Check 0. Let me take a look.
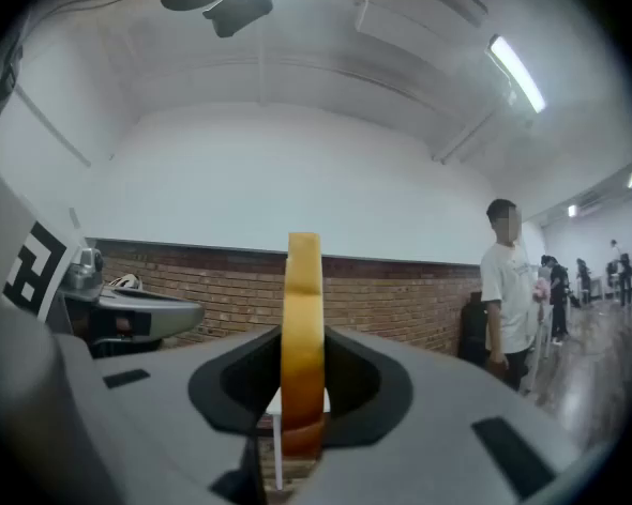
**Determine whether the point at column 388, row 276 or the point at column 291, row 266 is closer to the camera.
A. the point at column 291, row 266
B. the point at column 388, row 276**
A.

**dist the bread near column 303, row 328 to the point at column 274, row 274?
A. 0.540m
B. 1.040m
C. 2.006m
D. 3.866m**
B.

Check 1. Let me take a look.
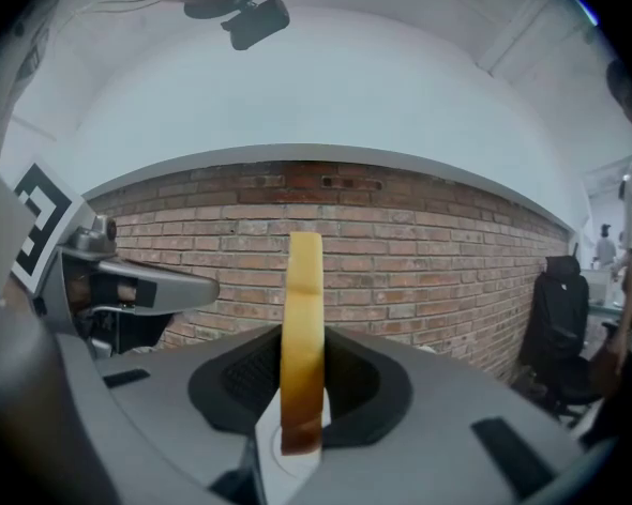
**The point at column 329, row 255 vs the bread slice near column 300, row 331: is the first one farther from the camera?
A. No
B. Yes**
B.

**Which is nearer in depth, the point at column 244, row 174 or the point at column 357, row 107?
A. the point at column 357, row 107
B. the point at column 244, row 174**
A.

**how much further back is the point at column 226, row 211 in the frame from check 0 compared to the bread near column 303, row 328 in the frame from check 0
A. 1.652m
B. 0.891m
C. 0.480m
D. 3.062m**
B.

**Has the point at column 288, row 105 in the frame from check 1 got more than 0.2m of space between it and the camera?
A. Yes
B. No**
A.

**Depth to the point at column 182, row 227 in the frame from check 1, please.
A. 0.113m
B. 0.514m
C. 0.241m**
B.

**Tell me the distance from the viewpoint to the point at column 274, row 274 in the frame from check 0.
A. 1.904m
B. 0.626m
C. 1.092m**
C.

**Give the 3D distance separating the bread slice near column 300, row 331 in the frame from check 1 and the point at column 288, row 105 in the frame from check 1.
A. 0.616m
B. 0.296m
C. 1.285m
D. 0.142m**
A.

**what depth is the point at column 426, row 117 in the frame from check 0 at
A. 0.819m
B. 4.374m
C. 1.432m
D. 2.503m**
C.

